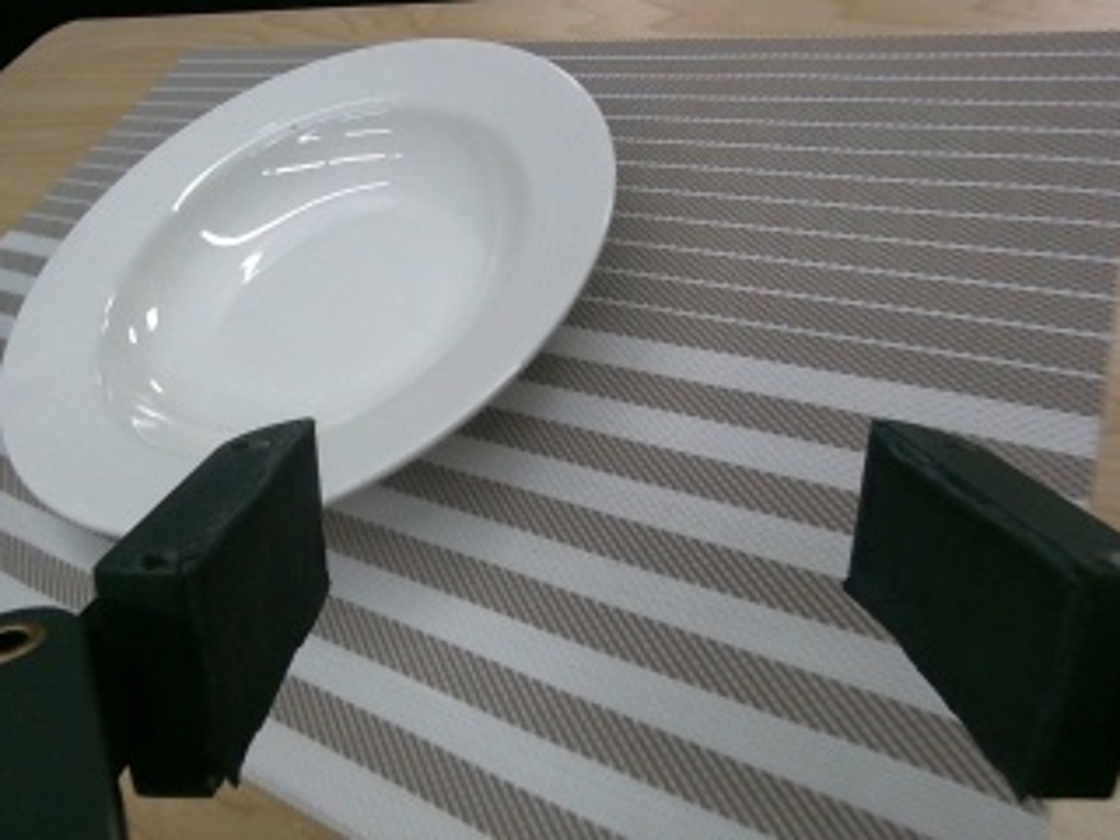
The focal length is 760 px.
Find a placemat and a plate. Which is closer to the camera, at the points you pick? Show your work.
Placemat: pixel (596, 666), depth ≈ 17.8 cm
Plate: pixel (323, 267), depth ≈ 27.5 cm
Compare the depths: 17.8 < 27.5
Closer to the camera: placemat
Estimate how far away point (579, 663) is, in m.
0.18
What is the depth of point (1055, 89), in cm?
23.2
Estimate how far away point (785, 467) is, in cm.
19.2
